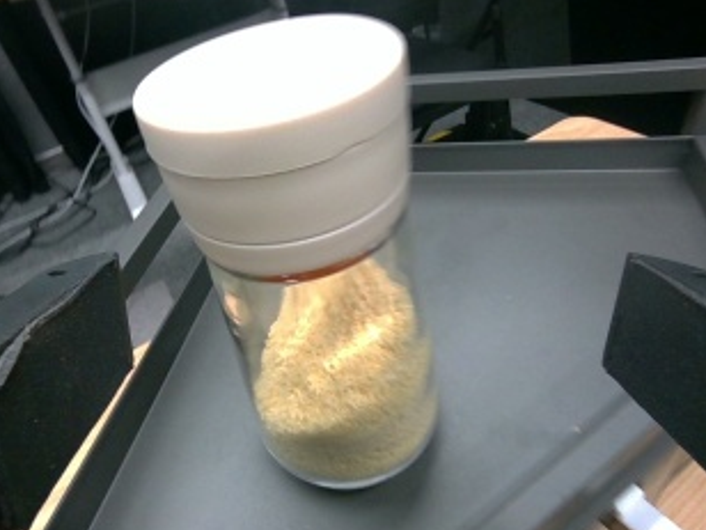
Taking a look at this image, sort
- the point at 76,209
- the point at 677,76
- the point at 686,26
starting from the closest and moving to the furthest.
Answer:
the point at 677,76, the point at 686,26, the point at 76,209

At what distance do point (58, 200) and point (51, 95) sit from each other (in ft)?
1.51

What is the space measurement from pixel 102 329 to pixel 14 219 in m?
2.38

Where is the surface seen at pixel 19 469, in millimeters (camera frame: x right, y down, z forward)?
(-42, 25, 59)

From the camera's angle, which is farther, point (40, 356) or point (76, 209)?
point (76, 209)

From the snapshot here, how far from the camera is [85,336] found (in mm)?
73

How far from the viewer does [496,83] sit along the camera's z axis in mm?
317

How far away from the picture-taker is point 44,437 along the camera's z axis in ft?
0.21

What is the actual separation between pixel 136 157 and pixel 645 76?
223.5cm

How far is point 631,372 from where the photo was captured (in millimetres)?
88

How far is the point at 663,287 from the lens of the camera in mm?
79

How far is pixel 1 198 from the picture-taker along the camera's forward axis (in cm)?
211.2

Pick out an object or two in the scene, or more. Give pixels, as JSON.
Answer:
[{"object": "white cap", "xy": [283, 90]}, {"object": "grey metal tray", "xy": [571, 304]}]

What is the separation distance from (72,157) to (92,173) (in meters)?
0.12

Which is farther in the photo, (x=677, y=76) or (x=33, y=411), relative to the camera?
(x=677, y=76)

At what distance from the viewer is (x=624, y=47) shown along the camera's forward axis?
798mm

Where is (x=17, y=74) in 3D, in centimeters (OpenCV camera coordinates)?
(-139.9, -79.3, 198.9)

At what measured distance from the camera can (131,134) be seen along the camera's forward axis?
224.0cm
